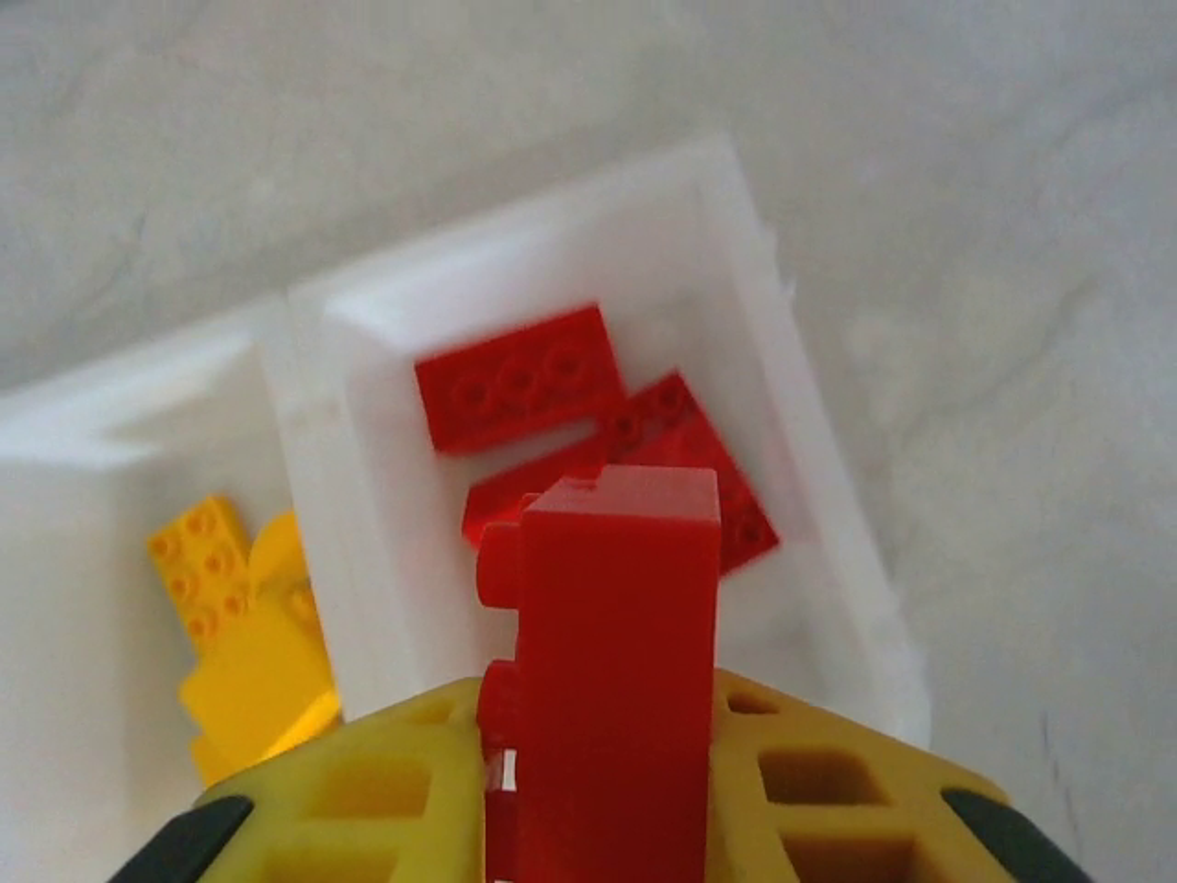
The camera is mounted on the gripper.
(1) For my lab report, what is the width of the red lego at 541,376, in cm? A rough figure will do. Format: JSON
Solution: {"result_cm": 3}
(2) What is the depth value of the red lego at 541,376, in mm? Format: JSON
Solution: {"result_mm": 232}
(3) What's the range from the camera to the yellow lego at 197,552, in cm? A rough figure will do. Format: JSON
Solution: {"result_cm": 26}
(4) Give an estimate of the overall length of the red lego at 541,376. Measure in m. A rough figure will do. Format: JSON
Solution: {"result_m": 0.06}
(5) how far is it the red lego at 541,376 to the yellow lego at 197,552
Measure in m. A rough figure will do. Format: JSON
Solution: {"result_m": 0.14}
